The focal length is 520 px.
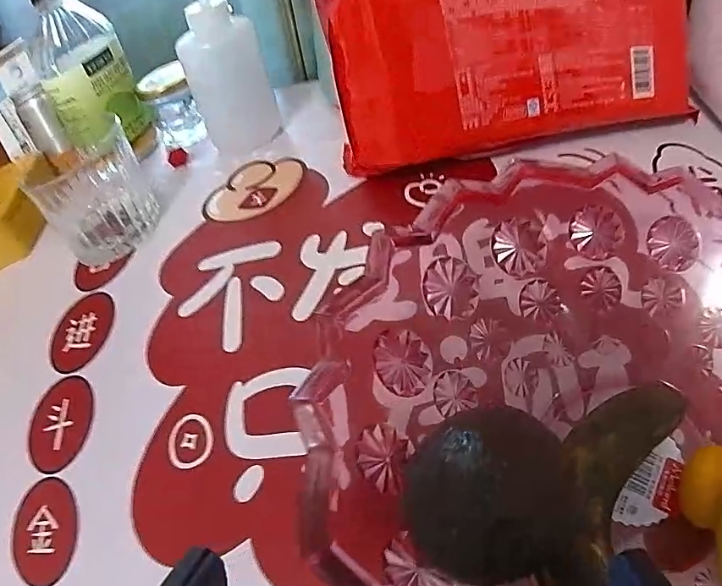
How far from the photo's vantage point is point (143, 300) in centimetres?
32.0

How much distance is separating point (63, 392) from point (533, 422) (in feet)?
0.906

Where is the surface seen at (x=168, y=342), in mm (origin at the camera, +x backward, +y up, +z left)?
(-293, -25, 114)

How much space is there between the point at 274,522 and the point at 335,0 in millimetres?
288

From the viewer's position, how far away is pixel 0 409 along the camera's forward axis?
0.947 feet

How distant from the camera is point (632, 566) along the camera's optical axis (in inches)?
3.35

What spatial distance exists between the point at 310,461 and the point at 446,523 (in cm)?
4.9

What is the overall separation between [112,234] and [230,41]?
0.162m

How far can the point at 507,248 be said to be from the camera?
245 millimetres

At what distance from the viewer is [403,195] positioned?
1.117ft

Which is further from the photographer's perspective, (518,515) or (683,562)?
(683,562)

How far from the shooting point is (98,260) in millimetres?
351

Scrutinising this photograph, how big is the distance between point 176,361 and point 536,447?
0.691 feet

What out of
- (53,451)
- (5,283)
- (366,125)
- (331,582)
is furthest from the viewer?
(5,283)

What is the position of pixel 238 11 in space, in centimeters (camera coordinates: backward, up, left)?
(-45.4, 28.6, 12.4)

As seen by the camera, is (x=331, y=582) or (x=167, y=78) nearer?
(x=331, y=582)

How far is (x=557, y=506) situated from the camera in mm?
141

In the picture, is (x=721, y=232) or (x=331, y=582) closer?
(x=331, y=582)

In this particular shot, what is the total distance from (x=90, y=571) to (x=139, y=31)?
41.9 cm

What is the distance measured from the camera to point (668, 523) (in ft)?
0.603

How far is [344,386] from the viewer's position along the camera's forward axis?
0.603 feet

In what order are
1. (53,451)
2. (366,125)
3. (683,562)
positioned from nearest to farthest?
(683,562) → (53,451) → (366,125)

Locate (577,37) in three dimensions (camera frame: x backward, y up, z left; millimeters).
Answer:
(-300, 181, -136)
